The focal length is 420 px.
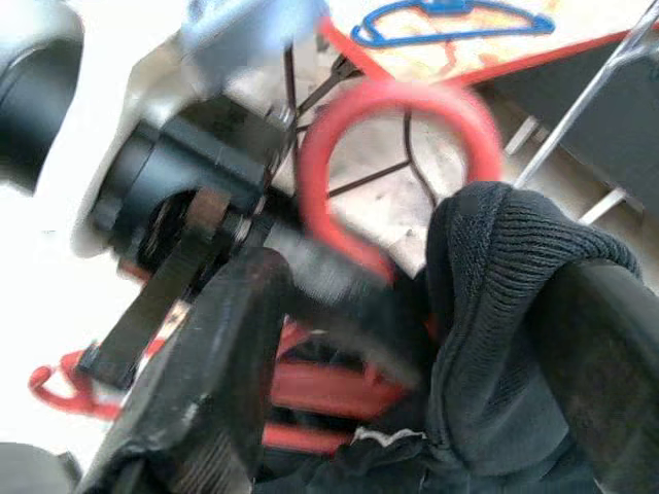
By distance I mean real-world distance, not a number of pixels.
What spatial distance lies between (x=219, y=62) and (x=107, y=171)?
39mm

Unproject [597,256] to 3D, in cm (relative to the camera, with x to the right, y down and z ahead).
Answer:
(5.1, 0.3, 7.8)

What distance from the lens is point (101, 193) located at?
0.332 feet

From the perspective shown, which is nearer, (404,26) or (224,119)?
(224,119)

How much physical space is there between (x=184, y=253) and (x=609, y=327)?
9.3 centimetres

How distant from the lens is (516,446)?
0.332ft

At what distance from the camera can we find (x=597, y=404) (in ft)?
0.22

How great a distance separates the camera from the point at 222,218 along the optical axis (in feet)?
0.36

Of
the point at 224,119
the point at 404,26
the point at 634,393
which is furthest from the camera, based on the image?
the point at 404,26

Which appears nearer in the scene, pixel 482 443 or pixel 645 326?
pixel 645 326

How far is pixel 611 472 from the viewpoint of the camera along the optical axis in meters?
0.07

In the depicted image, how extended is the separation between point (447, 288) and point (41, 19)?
119 mm

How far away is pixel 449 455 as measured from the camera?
112mm

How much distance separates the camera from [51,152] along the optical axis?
0.302 ft

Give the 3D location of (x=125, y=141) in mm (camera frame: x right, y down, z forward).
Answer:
(-48, -24, 98)

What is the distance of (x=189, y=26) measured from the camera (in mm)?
80

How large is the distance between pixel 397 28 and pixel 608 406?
472 mm

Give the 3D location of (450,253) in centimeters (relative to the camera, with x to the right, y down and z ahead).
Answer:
(2.8, 0.3, 9.4)

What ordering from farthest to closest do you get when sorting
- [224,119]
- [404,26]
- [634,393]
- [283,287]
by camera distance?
[404,26] → [224,119] → [283,287] → [634,393]

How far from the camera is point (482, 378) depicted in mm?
89

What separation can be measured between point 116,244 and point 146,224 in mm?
12
